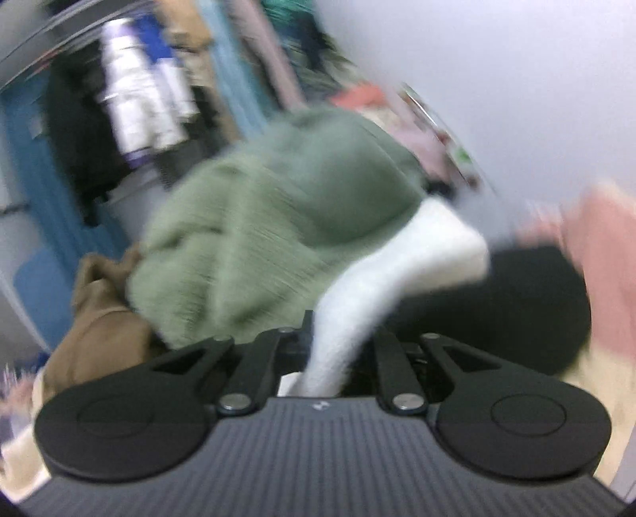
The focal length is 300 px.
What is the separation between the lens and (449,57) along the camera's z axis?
4.037ft

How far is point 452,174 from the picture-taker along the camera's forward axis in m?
1.544

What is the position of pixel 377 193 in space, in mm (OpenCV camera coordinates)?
(70, -71, 376)

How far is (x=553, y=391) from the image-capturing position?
1.88 inches

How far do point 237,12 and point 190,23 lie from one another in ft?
0.979

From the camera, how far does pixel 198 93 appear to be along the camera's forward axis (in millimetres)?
1182

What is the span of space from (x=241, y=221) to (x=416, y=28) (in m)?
1.654

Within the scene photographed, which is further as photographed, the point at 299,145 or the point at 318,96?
the point at 318,96

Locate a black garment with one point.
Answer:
[516,310]

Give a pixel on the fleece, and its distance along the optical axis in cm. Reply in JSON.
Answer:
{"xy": [270, 238], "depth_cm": 34.4}

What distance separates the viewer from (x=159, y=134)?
1126 millimetres

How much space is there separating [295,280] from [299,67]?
5.320 feet

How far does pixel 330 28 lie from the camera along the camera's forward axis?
1.800 m

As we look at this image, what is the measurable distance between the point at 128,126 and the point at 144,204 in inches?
48.64

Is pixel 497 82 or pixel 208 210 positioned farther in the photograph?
pixel 497 82

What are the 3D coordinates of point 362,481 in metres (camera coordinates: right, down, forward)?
(0.006, 0.037, 0.036)

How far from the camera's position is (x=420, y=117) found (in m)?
1.698

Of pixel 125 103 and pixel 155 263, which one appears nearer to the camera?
pixel 155 263

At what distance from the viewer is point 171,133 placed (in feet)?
3.747
